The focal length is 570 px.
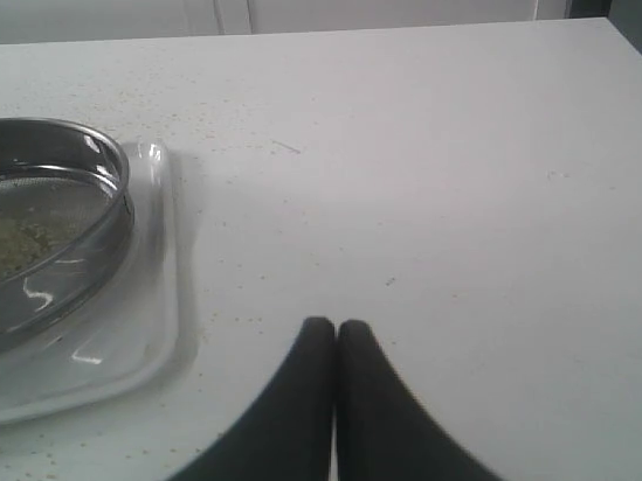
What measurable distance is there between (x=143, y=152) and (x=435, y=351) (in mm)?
304

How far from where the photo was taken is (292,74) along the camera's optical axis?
60.0 centimetres

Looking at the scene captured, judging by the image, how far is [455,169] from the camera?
443 millimetres

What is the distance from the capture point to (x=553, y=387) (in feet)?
0.955

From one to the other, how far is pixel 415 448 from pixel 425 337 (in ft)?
0.829

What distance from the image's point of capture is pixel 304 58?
0.631 metres

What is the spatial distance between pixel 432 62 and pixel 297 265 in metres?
0.331

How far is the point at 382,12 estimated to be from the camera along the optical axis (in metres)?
0.824

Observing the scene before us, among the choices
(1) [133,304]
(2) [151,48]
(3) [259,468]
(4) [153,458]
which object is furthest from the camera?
(2) [151,48]

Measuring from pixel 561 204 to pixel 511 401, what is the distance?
0.560 feet

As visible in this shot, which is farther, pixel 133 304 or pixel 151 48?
pixel 151 48

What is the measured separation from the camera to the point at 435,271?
1.179ft

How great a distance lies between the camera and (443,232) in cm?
38.8

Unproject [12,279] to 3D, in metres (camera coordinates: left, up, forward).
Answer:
(0.155, -0.019, 0.298)

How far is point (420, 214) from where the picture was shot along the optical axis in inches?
15.94

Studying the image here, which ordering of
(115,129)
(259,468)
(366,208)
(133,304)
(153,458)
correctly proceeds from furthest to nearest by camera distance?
(115,129), (366,208), (133,304), (153,458), (259,468)

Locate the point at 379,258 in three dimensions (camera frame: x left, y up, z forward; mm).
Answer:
(-38, -12, 373)

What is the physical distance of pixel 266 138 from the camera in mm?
502

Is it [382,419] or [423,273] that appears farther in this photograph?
[423,273]

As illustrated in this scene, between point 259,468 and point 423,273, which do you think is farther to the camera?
point 423,273

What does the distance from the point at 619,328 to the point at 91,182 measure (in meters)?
0.366

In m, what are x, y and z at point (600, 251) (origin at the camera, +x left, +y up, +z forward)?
(-0.176, -0.007, 0.362)

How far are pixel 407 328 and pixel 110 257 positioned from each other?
0.599 feet
